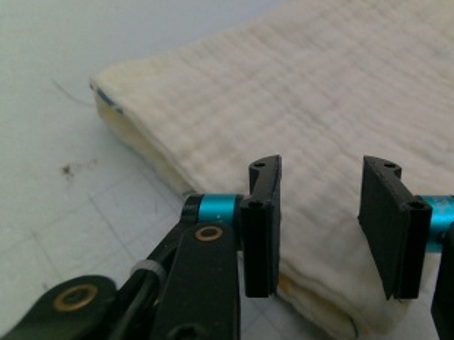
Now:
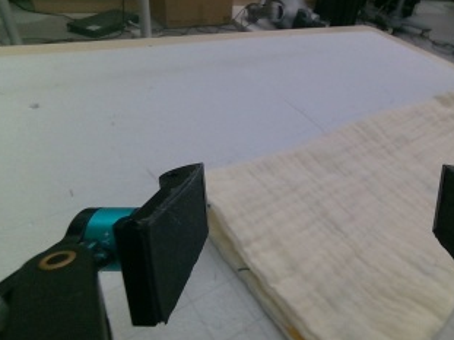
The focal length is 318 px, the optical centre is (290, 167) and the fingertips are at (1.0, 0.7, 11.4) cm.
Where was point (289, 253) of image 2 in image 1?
[246, 159]
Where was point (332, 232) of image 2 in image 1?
[307, 125]
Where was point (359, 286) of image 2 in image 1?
[348, 189]
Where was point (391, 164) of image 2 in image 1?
[386, 27]
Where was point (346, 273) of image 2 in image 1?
[329, 175]
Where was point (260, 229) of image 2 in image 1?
[203, 133]
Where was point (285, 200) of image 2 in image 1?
[238, 91]
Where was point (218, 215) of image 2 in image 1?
[136, 122]
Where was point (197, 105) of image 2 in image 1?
out of view
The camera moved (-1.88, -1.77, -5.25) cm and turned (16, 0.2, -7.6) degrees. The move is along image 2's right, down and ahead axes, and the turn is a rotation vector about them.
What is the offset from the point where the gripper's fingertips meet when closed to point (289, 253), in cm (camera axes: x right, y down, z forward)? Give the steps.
In image 1: (246, 159)
Lens distortion: small
With the camera's turn undone = (246, 159) rotated by (-16, -0.2, 7.6) degrees = (239, 243)
Parallax in x = 239 - 289 = -50 px
Pixels from centre = 239 - 290 = -51 px
Depth = (focal length · move right - pixels from centre · move ahead) / parallax = (318 · (-1.88) - (-51) · (-5.25)) / (-50) = (-597.84 - 267.75) / (-50) = -865.59 / (-50) = 17.3 cm
Right of the camera = (x - centre x) · depth / focal length = (289 - 290) · 17.3 / 318 = -0.1 cm
Down from the camera = (y - centre y) · depth / focal length = (253 - 167) · 17.3 / 318 = 4.7 cm
Offset = (right, down, depth) - fingertips = (-0.1, 4.7, 17.3) - (1.0, 0.7, 11.4) = (-1.1, 4.0, 5.9) cm
If I closed now, would that point be between the fingertips? no
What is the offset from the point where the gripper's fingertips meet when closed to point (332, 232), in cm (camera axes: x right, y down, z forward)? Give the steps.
In image 1: (307, 125)
Lens distortion: small
With the camera's turn undone = (307, 125) rotated by (-16, -0.2, 7.6) degrees = (305, 217)
Parallax in x = 305 - 332 = -27 px
Pixels from centre = 305 - 290 = 15 px
Depth = (focal length · move right - pixels from centre · move ahead) / parallax = (318 · (-1.88) - 15 · (-5.25)) / (-27) = (-597.84 - (-78.75)) / (-27) = -519.09 / (-27) = 19.2 cm
Right of the camera = (x - centre x) · depth / focal length = (332 - 290) · 19.2 / 318 = 2.5 cm
Down from the camera = (y - centre y) · depth / focal length = (232 - 167) · 19.2 / 318 = 3.9 cm
Offset = (right, down, depth) - fingertips = (2.5, 3.9, 19.2) - (1.0, 0.7, 11.4) = (1.5, 3.2, 7.8) cm
If I closed now, would that point be between the fingertips? no
